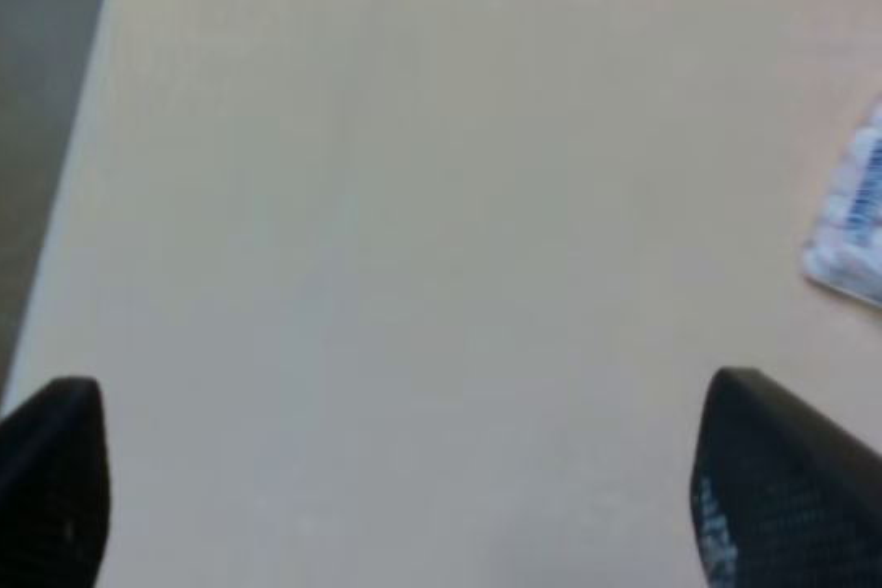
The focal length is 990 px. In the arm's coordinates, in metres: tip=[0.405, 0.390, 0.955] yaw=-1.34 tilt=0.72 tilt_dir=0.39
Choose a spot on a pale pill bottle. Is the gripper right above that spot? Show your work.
Pale pill bottle: pixel (851, 221)
Going straight down, the gripper lands at: (463, 486)
Offset right in the picture ~ 0.119 m
Offset up in the picture ~ 0.075 m
Picture right, in the arm's axes = (cos(yaw), sin(yaw)) = (cos(-1.34), sin(-1.34)) = (0.229, -0.973)
Picture up, in the arm's axes = (-sin(yaw), cos(yaw)) = (0.973, 0.229)
Move = offset right * picture right + offset up * picture up = 0.119 * (0.229, -0.973) + 0.075 * (0.973, 0.229) = (0.100, -0.099) m
Target = tip + move = (0.405, 0.390) + (0.100, -0.099) = (0.505, 0.291) m
Length of the move = sqrt(0.100**2 + (-0.099)**2) = 0.141 m
Lined up (within 0.02 m)? 0.141 >= 0.02, so no
